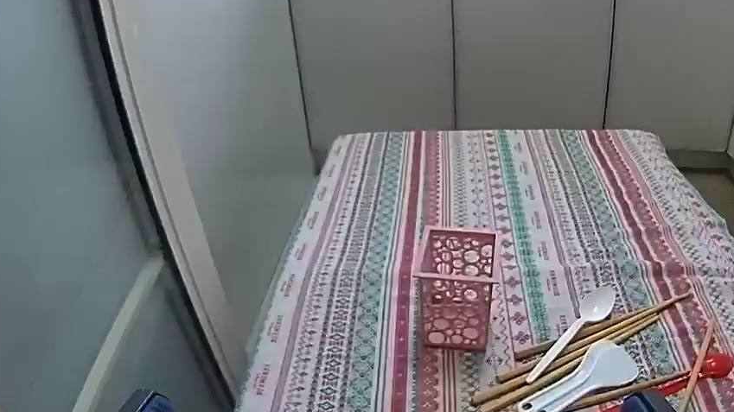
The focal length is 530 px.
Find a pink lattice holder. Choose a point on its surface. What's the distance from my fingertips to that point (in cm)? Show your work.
Where the fingertips would meet: at (399, 381), depth ≈ 13.1 cm
Pink lattice holder: at (447, 315), depth ≈ 51.5 cm
Ahead = object depth − fingertip depth = 51.5 − 13.1 = 38.4 cm
Right of the fingertips ≈ 4.6 cm
Down from the fingertips ≈ 3.7 cm
Total distance = √(ahead² + right² + down²) = √(38.4² + 4.6² + 3.7²) = 38.9 cm
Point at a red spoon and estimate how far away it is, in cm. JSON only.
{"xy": [716, 366], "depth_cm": 48.2}
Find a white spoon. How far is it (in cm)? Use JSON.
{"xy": [605, 366], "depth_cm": 50.1}
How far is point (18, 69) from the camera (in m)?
0.280
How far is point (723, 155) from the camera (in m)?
1.355
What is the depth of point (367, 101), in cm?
136.9
